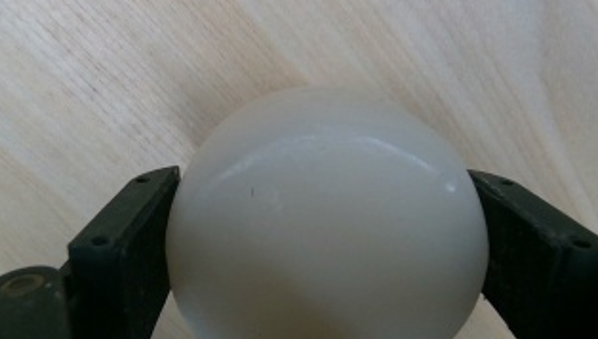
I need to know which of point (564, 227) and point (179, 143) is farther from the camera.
point (179, 143)
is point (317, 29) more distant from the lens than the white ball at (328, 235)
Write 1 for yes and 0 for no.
1
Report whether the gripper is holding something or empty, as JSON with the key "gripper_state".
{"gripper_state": "holding something"}
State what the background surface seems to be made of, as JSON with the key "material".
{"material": "wood"}
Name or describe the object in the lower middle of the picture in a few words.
a smooth, white, ball-like object
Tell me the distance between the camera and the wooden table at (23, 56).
115 mm
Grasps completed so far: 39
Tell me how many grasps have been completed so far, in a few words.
39 grasps
